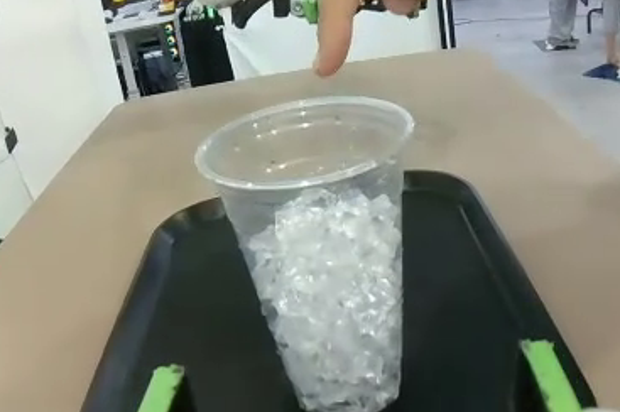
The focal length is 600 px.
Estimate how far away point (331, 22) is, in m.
0.274
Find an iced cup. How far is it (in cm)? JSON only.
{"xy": [323, 220], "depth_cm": 22.8}
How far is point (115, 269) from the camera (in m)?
0.471
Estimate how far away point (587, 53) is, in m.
4.121
